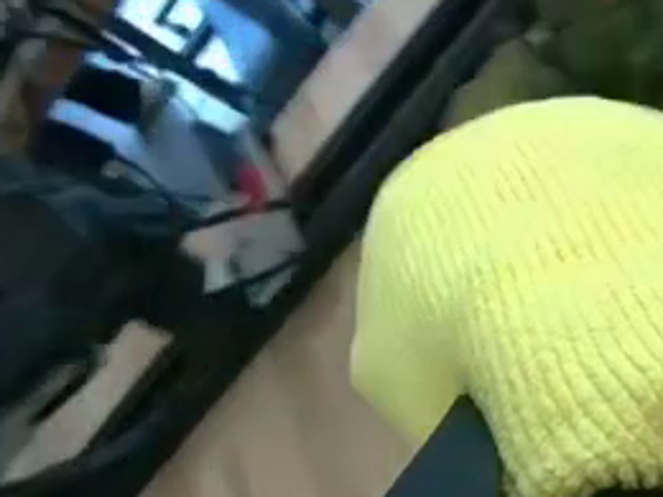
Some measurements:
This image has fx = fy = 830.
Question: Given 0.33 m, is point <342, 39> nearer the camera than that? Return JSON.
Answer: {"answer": false}

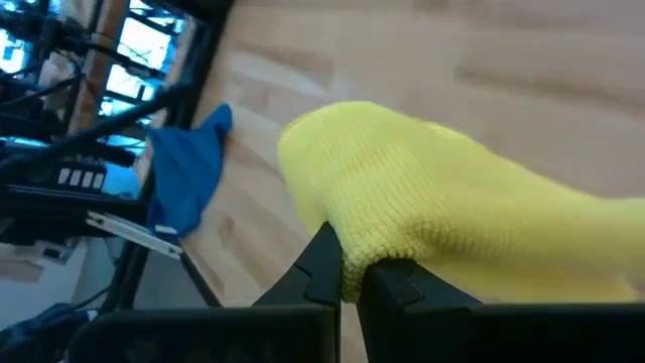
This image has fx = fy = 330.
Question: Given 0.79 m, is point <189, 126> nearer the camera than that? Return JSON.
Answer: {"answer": true}

